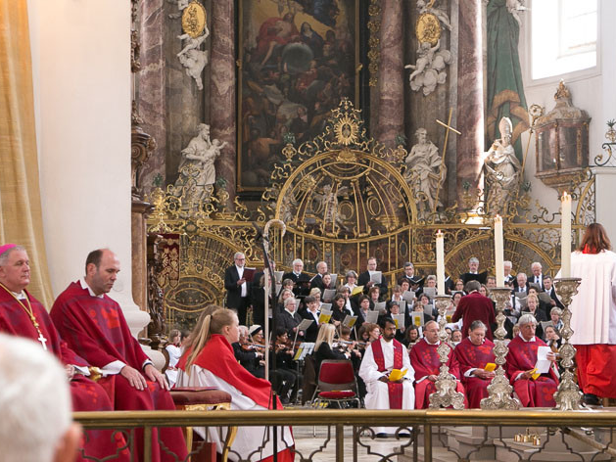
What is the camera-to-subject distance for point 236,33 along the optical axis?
24.4 meters

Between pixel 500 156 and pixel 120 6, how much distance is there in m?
15.0

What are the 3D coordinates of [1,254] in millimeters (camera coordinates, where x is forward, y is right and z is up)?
(6932, -1815, -143)

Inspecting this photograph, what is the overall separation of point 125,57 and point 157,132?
13182 millimetres

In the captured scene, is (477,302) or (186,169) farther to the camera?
(186,169)

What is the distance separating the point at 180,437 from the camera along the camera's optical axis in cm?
742

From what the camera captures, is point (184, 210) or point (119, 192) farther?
point (184, 210)

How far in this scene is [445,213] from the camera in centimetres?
2283

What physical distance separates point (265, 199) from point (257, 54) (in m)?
4.60

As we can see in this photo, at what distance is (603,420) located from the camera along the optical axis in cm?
519

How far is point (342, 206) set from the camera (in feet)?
74.0

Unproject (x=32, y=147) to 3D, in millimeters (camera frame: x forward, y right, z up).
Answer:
(8387, -1967, 598)

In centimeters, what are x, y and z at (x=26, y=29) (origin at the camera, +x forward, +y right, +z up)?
(840, -201, 144)

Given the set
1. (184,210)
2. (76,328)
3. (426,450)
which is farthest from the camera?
(184,210)

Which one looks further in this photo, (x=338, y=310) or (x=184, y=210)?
(x=184, y=210)

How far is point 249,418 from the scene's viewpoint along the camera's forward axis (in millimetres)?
5302

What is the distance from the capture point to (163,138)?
22.2 metres

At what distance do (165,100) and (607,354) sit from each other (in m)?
13.5

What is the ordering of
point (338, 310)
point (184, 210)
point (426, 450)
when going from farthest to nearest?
point (184, 210) > point (338, 310) > point (426, 450)

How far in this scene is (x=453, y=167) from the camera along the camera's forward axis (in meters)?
23.5

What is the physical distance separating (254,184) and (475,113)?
4.73 metres

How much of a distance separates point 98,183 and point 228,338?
1519mm

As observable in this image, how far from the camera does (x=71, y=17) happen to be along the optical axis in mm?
8794
